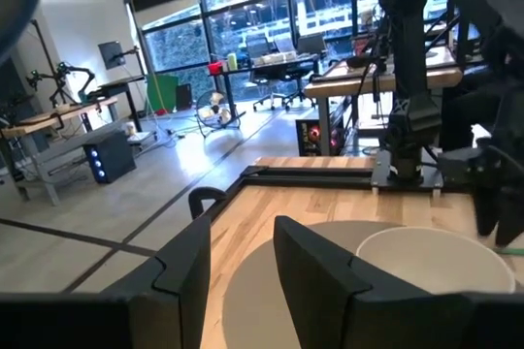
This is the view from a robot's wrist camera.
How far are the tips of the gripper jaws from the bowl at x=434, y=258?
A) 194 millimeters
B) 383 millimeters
B

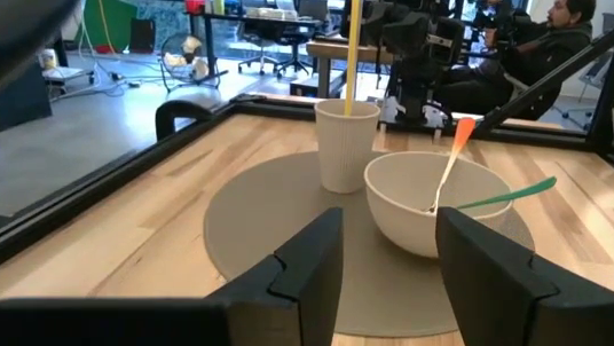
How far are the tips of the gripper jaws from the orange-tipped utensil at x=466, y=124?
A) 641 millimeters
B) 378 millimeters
B

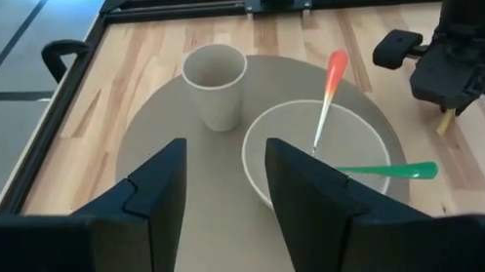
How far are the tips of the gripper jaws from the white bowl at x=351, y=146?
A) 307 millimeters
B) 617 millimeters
A

